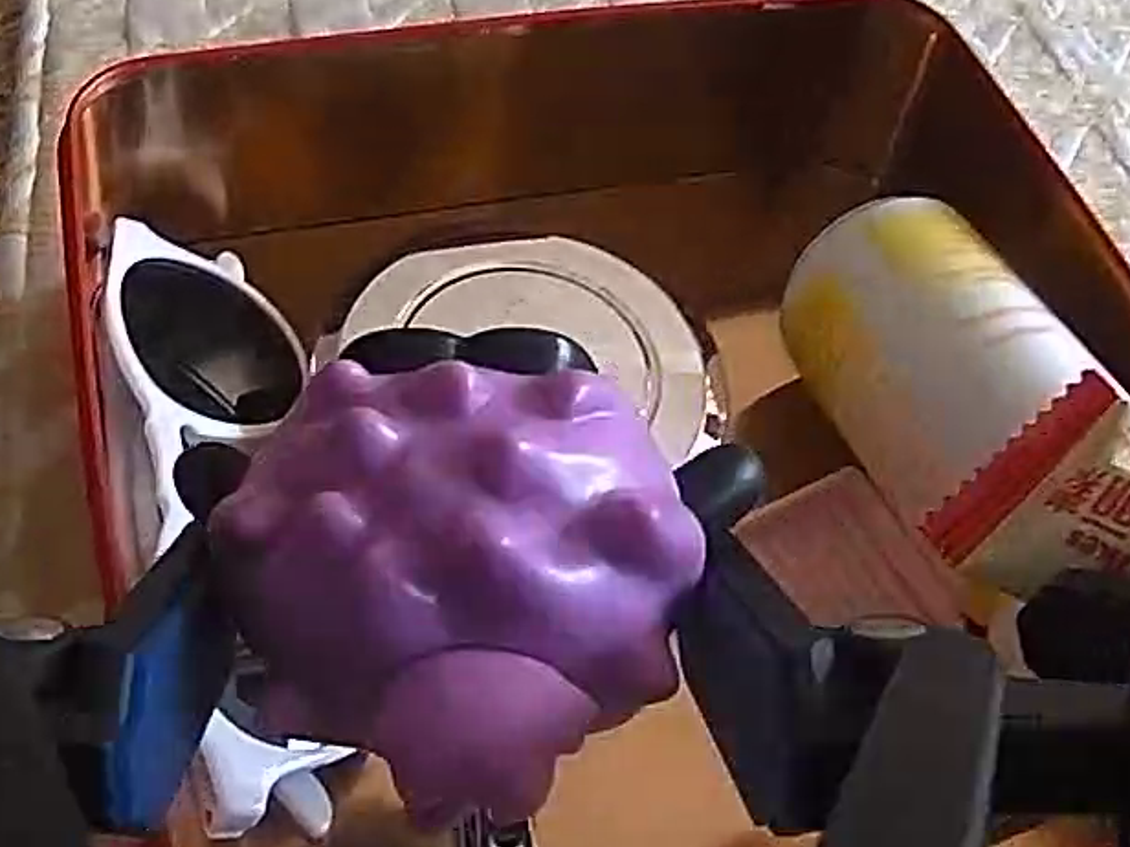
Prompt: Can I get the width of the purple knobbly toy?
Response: Side to side, the width of the purple knobbly toy is about 0.045 m.

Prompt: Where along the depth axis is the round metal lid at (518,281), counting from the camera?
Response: From where the picture was taken, the round metal lid at (518,281) is about 0.257 m away.

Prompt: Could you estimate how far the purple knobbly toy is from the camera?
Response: The purple knobbly toy has a depth from the camera of 0.124 m.

